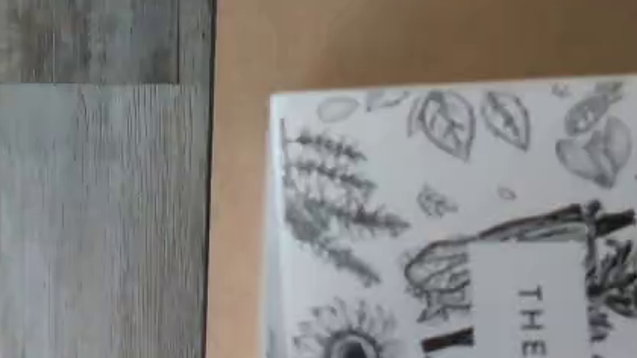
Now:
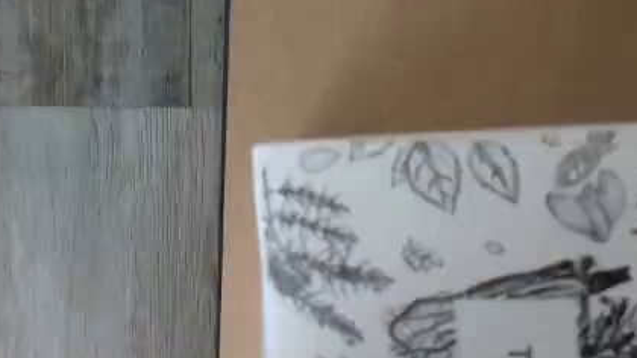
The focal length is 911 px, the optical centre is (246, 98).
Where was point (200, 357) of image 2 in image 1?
[188, 331]
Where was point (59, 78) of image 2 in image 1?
[48, 54]
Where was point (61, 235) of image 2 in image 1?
[50, 211]
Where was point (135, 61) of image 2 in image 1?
[124, 38]
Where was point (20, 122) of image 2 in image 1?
[9, 98]
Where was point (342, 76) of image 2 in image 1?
[328, 47]
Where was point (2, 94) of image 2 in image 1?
out of view
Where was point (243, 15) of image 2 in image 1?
out of view
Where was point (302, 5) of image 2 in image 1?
out of view
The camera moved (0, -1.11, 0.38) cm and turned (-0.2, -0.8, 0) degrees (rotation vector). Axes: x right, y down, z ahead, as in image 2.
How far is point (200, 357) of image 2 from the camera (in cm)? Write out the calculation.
Match in image 1: (188, 331)
Lens distortion: small
Corrected for the turn = (188, 331) rotated by (0.2, 0.8, 0) degrees = (201, 327)
Shift in y = 327 - 357 = -30 px
Pixels from centre = 327 - 98 = 229 px
Depth = (focal length × move down - pixels from centre × move ahead) / shift = (911 × (-1.11) - 229 × 0.38) / (-30) = (-1011.21 - 87.02) / (-30) = -1098.23 / (-30) = 36.6 cm
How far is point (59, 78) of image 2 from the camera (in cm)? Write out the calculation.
Match in image 1: (48, 54)
Lens distortion: small
Corrected for the turn = (48, 54) rotated by (0.2, 0.8, 0) degrees = (61, 51)
Shift in y = 51 - 78 = -27 px
Pixels from centre = 51 - 98 = -47 px
Depth = (focal length × move down - pixels from centre × move ahead) / shift = (911 × (-1.11) - (-47) × 0.38) / (-27) = (-1011.21 - (-17.86)) / (-27) = -993.35 / (-27) = 36.8 cm
